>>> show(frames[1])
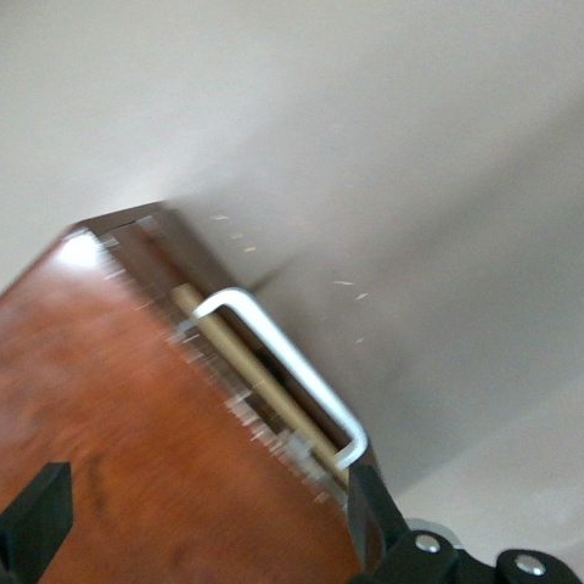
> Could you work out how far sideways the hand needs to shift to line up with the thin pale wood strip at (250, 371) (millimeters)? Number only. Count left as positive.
-16
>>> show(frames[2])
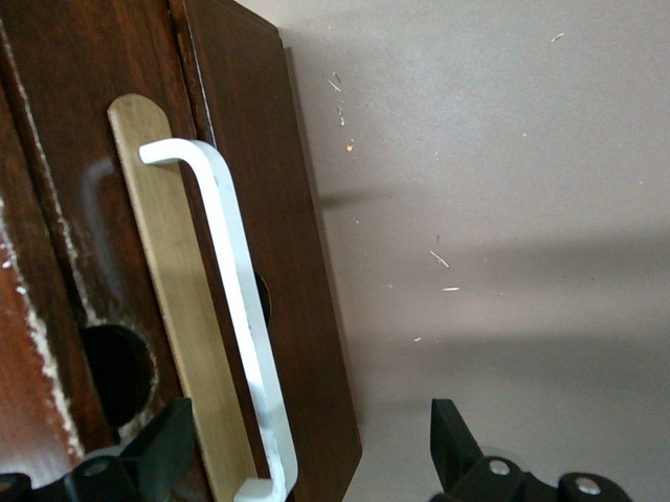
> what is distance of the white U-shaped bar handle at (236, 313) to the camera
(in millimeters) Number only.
159
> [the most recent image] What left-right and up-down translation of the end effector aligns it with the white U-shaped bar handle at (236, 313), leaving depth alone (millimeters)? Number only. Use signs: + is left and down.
[30, -40]
